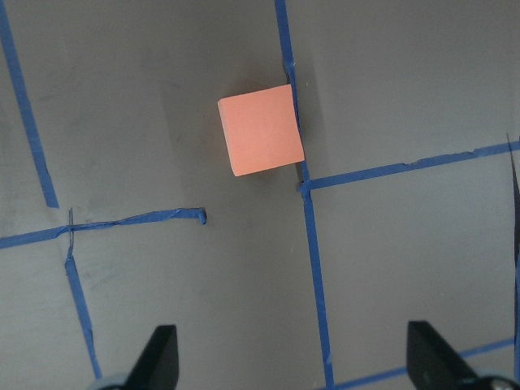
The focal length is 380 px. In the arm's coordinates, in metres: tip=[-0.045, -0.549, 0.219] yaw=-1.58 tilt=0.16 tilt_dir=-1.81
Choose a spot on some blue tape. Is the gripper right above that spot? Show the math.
Blue tape: at (6, 36)
Spot straight below the gripper: (241, 224)
Offset right in the picture ≈ -0.193 m
Offset up in the picture ≈ 0.174 m
Picture right, in the arm's axes = (cos(yaw), sin(yaw)) = (cos(-1.58), sin(-1.58)) = (-0.009, -1.000)
Picture up, in the arm's axes = (-sin(yaw), cos(yaw)) = (1.000, -0.009)
Move = offset right · picture right + offset up · picture up = -0.193 · (-0.009, -1.000) + 0.174 · (1.000, -0.009) = (0.176, 0.191) m
New position = tip + move = (-0.045, -0.549) + (0.176, 0.191) = (0.131, -0.358) m
Distance to move = √(0.176² + 0.191²) = 0.260 m
Lined up (within 0.02 m)? 0.260 ≥ 0.02, so no
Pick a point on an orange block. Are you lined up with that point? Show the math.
Orange block: at (258, 119)
Spot straight below the gripper: (241, 224)
Offset right in the picture ≈ 0.011 m
Offset up in the picture ≈ 0.098 m
Picture right, in the arm's axes = (cos(yaw), sin(yaw)) = (cos(-1.58), sin(-1.58)) = (-0.009, -1.000)
Picture up, in the arm's axes = (-sin(yaw), cos(yaw)) = (1.000, -0.009)
Move = offset right · picture right + offset up · picture up = 0.011 · (-0.009, -1.000) + 0.098 · (1.000, -0.009) = (0.098, -0.012) m
New position = tip + move = (-0.045, -0.549) + (0.098, -0.012) = (0.053, -0.561) m
Distance to move = √(0.098² + (-0.012)²) = 0.099 m
Lined up (within 0.02 m)? 0.099 ≥ 0.02, so no
